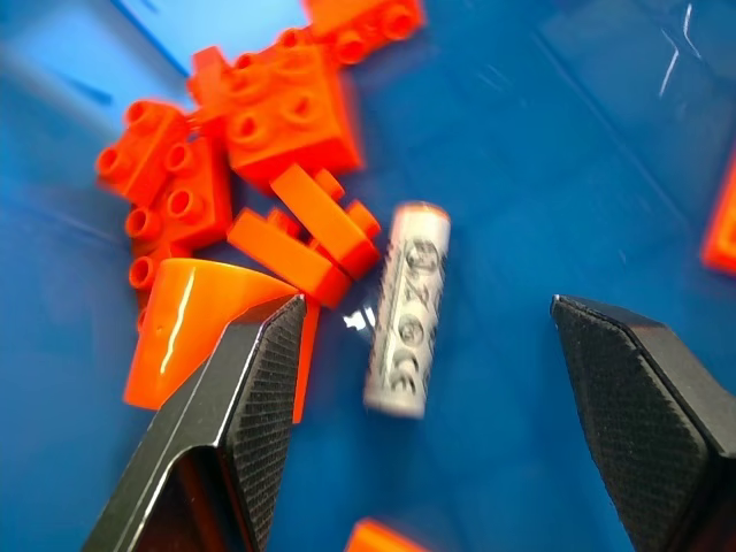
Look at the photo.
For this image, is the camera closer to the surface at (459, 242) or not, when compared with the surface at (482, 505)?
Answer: no
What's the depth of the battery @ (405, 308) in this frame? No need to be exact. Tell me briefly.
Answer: The battery @ (405, 308) sits about 4 inches away.
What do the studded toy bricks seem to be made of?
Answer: Orange-red plastic.
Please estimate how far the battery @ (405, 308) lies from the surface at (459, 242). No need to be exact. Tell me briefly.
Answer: About 1 inch.
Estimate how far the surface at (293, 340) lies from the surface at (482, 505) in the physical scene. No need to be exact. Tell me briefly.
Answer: I'd say 2 inches.
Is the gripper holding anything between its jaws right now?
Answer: No, the jaws are open.
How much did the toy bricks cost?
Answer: Can't tell from the photo.
